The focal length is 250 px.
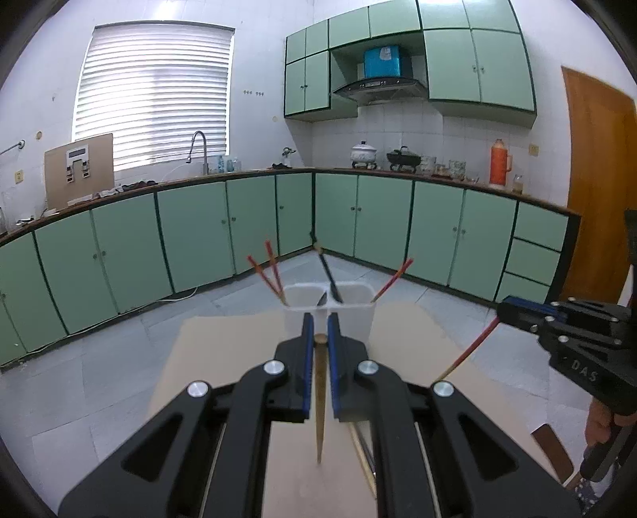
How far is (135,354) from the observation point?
0.948 metres

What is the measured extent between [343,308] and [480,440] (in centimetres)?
31.6

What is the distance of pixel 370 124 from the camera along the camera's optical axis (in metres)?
2.155

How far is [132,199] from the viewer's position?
108.0cm

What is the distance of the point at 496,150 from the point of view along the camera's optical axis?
3.844ft

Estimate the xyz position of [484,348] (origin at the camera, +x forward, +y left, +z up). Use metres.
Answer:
(1.046, -0.891, -0.471)

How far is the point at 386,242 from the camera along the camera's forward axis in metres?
1.845

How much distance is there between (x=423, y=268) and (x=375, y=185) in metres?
0.719

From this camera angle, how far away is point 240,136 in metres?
2.030

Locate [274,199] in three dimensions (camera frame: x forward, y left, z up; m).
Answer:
(1.890, 0.366, 0.495)

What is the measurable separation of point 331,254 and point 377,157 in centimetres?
107.6

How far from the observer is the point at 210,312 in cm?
137.9

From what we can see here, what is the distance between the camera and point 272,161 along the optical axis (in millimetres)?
2389

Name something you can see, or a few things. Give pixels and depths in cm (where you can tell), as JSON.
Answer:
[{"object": "beige bench", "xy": [231, 358], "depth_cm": 40.2}, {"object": "plain wooden chopstick", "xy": [319, 398]}]

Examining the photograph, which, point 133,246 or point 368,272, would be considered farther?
point 368,272

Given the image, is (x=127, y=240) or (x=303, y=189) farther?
(x=303, y=189)

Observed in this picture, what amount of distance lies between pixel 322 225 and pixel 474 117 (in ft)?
5.567
